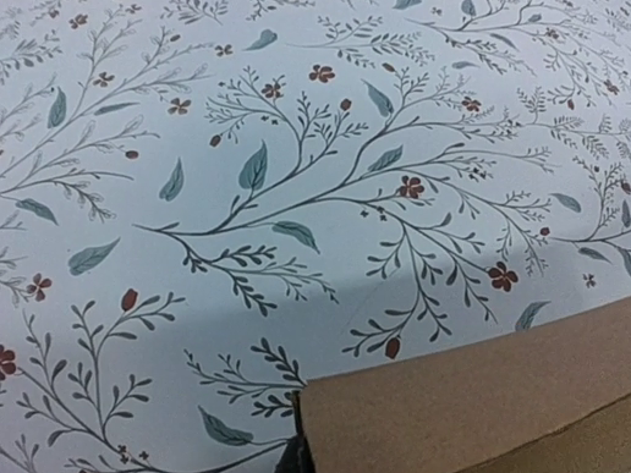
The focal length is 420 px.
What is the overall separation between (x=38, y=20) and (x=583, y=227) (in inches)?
17.39

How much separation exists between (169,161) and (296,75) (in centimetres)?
9.9

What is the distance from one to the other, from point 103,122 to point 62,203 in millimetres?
57

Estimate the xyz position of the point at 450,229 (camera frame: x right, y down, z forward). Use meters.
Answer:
(0.076, -0.004, 0.227)

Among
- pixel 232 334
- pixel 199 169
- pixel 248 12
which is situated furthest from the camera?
pixel 248 12

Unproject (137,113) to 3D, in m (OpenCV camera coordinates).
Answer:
(-0.109, -0.076, 0.232)

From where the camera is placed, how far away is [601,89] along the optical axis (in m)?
0.30

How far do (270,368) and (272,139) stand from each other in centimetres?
12.6

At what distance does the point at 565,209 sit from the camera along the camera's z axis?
0.24 meters

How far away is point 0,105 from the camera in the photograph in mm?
225

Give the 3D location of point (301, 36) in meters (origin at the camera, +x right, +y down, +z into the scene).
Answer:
(-0.010, -0.141, 0.270)

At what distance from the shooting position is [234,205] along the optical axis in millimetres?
217

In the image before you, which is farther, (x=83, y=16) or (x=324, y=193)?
(x=83, y=16)

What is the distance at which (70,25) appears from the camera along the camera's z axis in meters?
0.26

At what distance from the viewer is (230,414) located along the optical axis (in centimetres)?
17.8

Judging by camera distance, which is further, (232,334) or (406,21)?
(406,21)

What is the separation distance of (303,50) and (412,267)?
0.532 feet

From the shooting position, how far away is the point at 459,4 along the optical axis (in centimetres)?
31.1

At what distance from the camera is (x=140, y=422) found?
0.562ft

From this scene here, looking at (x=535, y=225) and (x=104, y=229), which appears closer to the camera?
(x=104, y=229)

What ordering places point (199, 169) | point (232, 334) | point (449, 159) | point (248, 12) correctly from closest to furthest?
point (232, 334) < point (199, 169) < point (449, 159) < point (248, 12)

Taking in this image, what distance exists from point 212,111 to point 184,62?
0.05 m

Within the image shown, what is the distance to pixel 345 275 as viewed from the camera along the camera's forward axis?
0.21 meters
